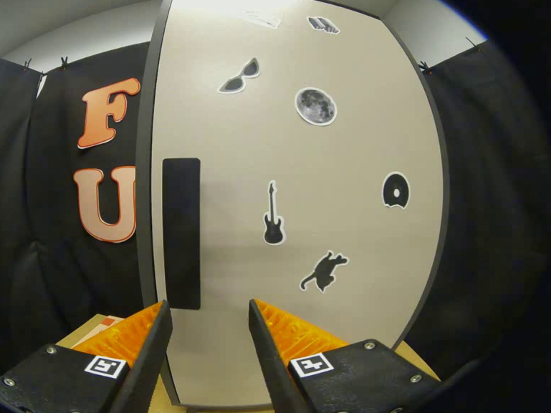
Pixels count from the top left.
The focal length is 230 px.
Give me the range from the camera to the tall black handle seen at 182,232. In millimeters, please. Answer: Roughly 187 millimeters from the viewpoint.
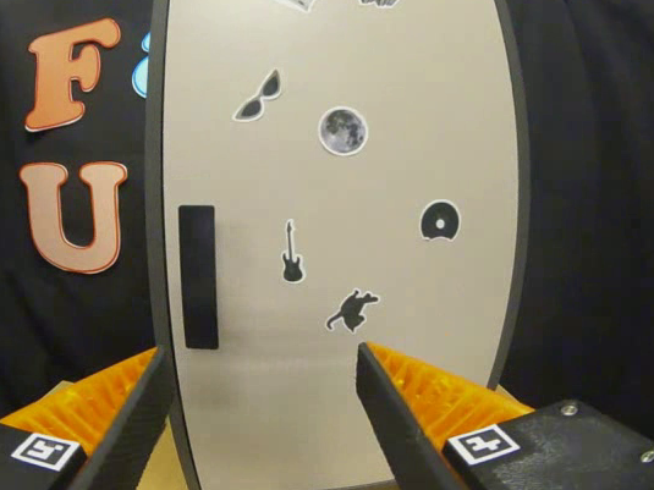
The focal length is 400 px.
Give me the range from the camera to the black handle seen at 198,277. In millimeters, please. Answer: Roughly 318 millimeters from the viewpoint.
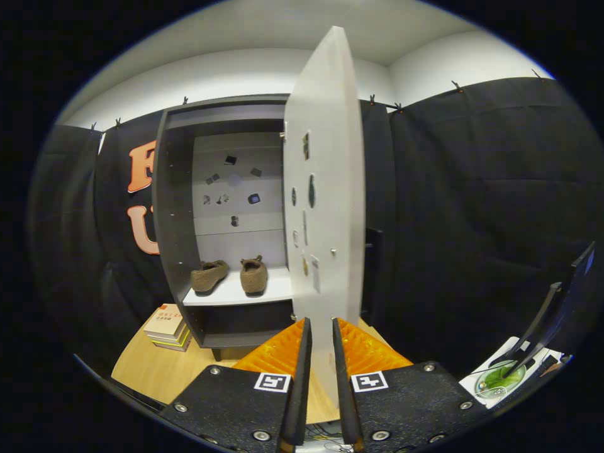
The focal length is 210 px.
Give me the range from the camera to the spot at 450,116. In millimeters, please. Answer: Roughly 560 millimeters from the viewpoint.
